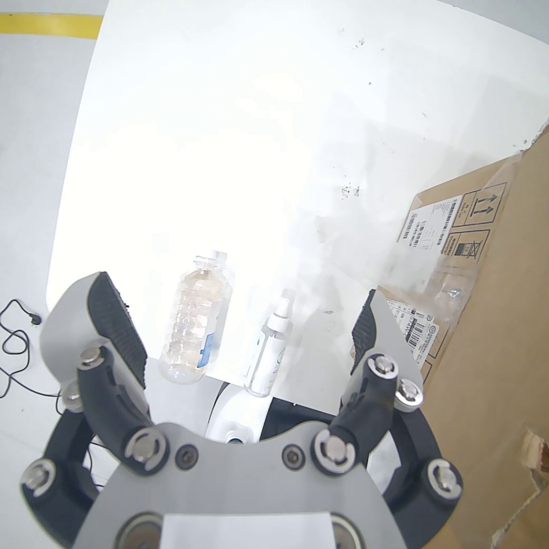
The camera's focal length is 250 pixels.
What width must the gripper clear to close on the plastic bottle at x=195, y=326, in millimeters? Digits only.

68

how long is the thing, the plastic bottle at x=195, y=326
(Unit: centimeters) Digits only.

18.1

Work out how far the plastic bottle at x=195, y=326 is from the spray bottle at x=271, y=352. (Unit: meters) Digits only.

0.121

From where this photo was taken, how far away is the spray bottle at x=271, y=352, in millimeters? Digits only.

333

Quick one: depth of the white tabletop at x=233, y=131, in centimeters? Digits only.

33.6

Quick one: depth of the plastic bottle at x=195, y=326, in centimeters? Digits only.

37.9

